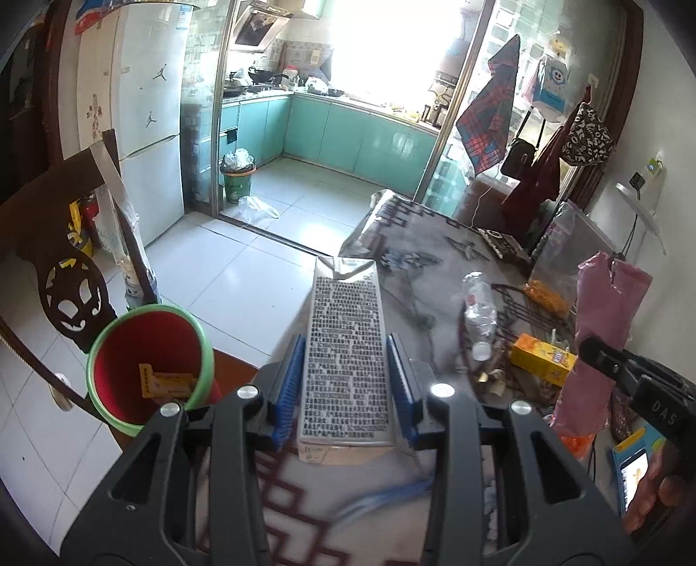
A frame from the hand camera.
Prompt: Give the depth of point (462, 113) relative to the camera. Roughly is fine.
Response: 91 cm.

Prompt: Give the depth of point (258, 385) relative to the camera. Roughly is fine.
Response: 8 cm.

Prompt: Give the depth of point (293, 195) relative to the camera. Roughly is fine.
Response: 215 cm.

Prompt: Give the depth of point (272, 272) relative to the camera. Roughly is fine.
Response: 145 cm.

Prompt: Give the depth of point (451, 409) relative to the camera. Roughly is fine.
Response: 7 cm.

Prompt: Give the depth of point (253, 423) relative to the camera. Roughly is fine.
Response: 7 cm.

